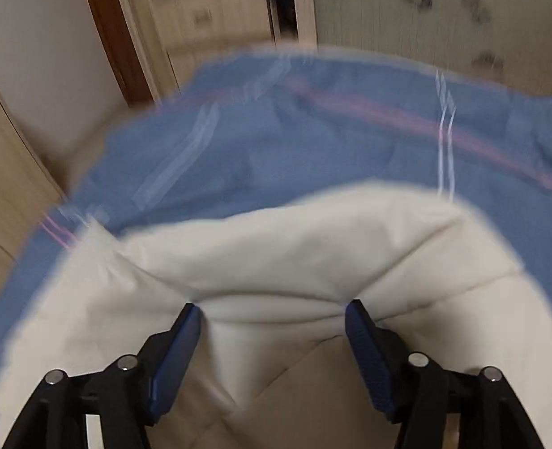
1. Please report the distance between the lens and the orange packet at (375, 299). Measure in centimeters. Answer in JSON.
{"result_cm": null}
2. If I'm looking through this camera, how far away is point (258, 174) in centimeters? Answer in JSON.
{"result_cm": 29.0}
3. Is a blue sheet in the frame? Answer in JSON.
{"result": true}
